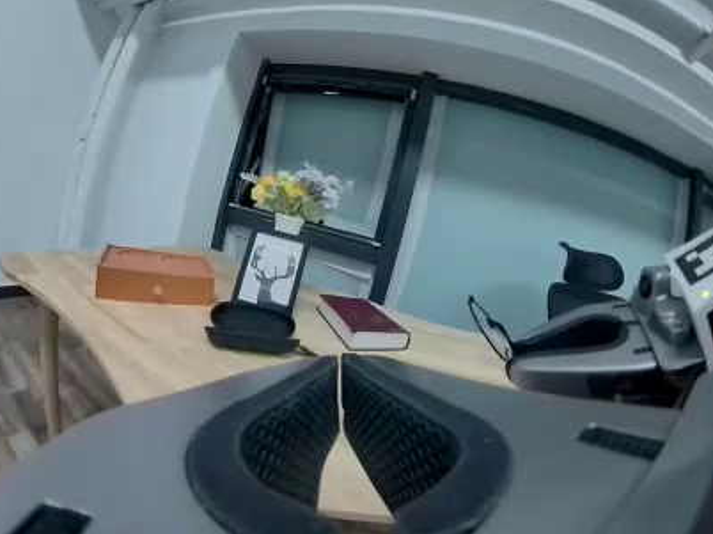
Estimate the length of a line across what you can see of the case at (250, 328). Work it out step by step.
Actual size ≈ 15.8 cm
Endpoints: (211, 321), (293, 337)
Apparent size = √((293 - 211)² + (337 - 321)²) = 84 px
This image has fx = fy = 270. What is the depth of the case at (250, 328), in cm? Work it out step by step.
Distance from the camera = focal length × actual size / apparent size = 270 × 15.8 / 84 = 50.8 cm
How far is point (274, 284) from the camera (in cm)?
63.5
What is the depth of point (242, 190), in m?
1.46
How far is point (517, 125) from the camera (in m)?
1.13
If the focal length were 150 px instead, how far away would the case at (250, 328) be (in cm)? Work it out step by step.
Distance from the camera = focal length × actual size / apparent size = 150 × 15.8 / 84 = 28.2 cm
